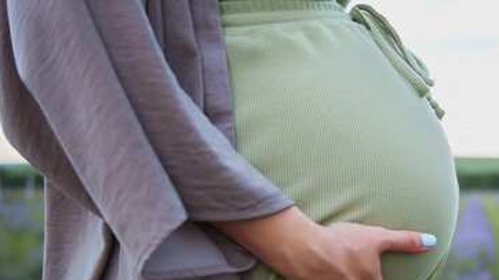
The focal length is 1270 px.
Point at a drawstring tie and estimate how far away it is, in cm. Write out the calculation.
Location: (397, 51)
Edges: (359, 4), (444, 113)
Apparent span = √((444 - 359)² + (113 - 4)²) = 138 px
Actual span ≈ 16.5 cm
Distance from the camera = focal length · actual span / apparent span = 1270 · 16.5 / 138 = 151.8 cm
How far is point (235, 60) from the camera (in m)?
1.353
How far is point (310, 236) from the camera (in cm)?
125.5
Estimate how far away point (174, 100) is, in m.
1.238
